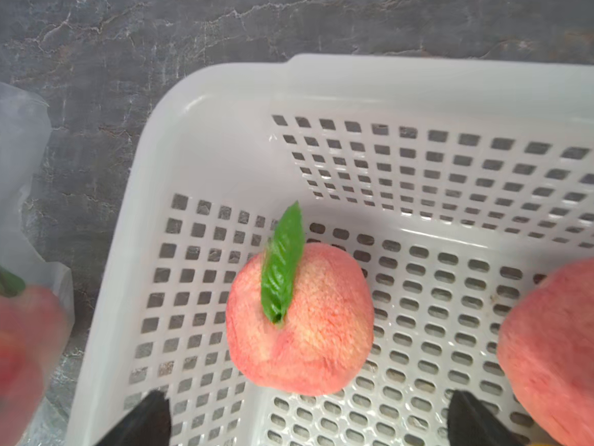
How far ahead of the fingertips, along the gripper's axis, is the leafed peach at (307, 329)?
[A] 3.1 inches
[B] 1.9 inches
[C] 5.1 inches
[D] 1.1 inches
Answer: [B]
Would you need to slide right to line up with the green leaf at (282, 266)?
[A] No
[B] Yes
Answer: [A]
move needed by the fingertips to reach the white basket at (397, 73), gripper frame
[A] right: 1.1 inches, up: 3.0 inches and forward: 2.2 inches
[B] left: 1.1 inches, up: 3.0 inches and forward: 2.2 inches
[C] right: 1.1 inches, down: 3.0 inches and forward: 2.2 inches
[D] left: 1.1 inches, down: 3.0 inches and forward: 2.2 inches
Answer: [A]
Question for the scene: gripper goes 1 inch ahead in its facing direction — is the green leaf at (282, 266) still beyond it?
[A] No
[B] Yes
Answer: [B]
